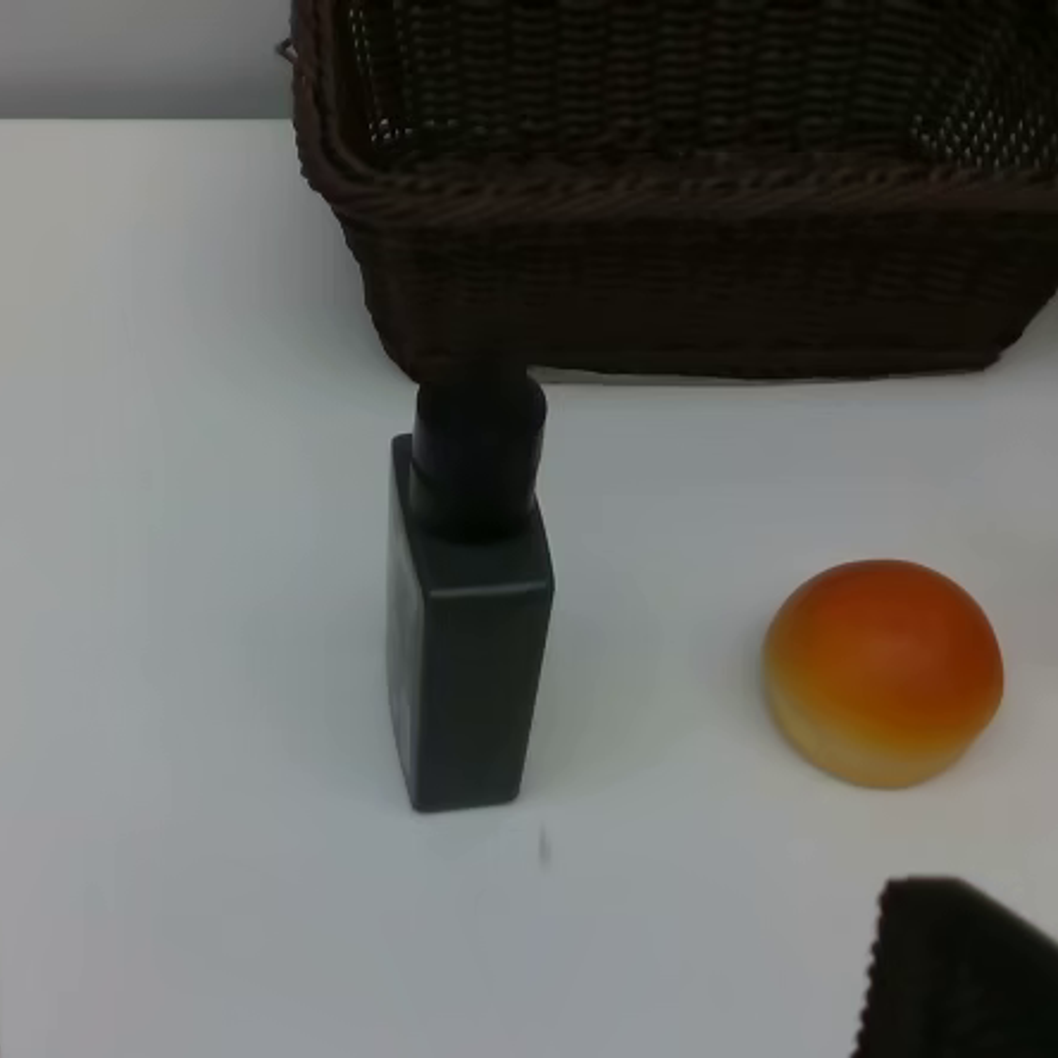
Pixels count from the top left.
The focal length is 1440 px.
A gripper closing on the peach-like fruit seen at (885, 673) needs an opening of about 66 mm.
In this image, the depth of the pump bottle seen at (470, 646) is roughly 359 mm.
